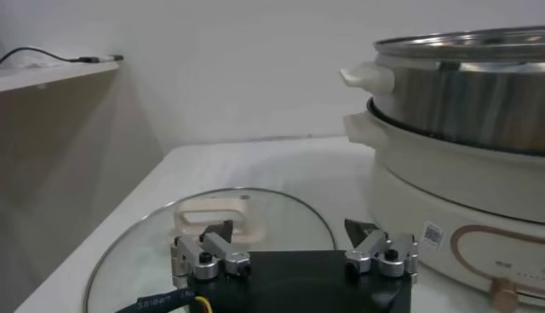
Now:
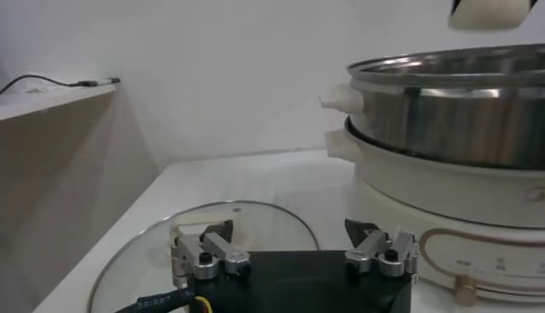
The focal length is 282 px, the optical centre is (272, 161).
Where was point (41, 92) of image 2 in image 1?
[40, 67]
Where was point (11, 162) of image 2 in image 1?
[11, 141]
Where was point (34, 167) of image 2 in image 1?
[35, 147]
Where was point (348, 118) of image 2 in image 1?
[371, 100]
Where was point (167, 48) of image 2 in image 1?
[173, 24]
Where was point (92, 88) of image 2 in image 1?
[93, 65]
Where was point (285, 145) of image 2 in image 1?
[295, 132]
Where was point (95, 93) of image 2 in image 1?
[97, 70]
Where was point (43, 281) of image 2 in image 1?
[45, 263]
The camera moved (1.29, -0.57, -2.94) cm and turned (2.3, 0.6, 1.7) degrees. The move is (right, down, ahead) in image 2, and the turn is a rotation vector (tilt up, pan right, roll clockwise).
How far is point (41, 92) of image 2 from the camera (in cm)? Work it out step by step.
In image 1: (40, 67)
Lens distortion: small
Without the rotation = (40, 67) rotated by (-2.3, -0.6, -1.7) degrees = (35, 86)
Parallax in x = 35 - 41 = -6 px, too small to triangulate
Depth ≈ 57.8 cm
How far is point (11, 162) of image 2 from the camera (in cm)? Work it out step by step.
In image 1: (11, 141)
Lens distortion: small
Without the rotation = (11, 141) rotated by (-2.3, -0.6, -1.7) degrees = (6, 160)
Parallax in x = 6 - 11 = -5 px, too small to triangulate
Depth ≈ 75.3 cm
